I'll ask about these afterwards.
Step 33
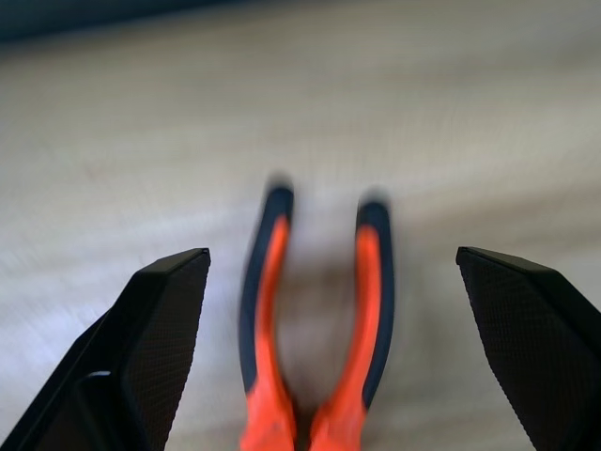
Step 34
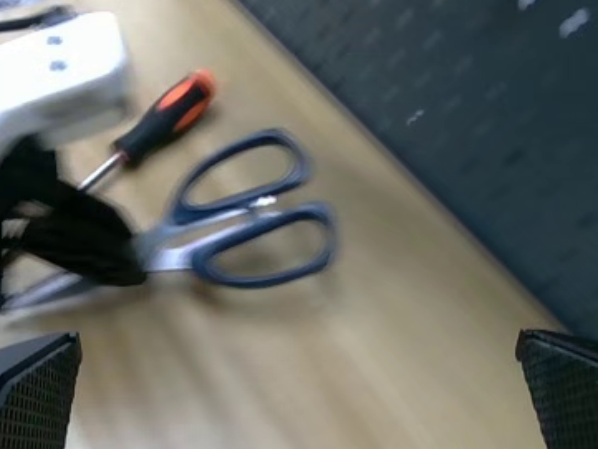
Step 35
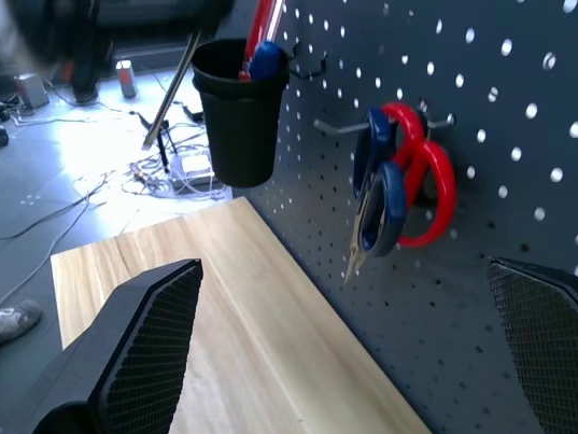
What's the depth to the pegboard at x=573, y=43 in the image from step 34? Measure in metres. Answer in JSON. {"value_m": 0.280}
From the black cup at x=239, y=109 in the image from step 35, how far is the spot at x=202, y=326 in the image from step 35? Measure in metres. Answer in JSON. {"value_m": 0.259}
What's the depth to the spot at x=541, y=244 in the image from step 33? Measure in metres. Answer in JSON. {"value_m": 0.163}
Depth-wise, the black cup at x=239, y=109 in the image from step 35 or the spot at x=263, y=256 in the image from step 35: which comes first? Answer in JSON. {"value": "black cup at x=239, y=109 in the image from step 35"}
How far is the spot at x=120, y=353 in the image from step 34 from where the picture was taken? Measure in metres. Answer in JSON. {"value_m": 0.320}
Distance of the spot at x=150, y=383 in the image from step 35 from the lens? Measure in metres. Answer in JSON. {"value_m": 0.072}
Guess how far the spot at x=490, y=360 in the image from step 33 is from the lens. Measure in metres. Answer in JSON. {"value_m": 0.087}
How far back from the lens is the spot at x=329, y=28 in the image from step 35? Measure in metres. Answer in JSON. {"value_m": 0.329}
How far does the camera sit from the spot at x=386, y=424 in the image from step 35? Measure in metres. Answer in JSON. {"value_m": 0.384}
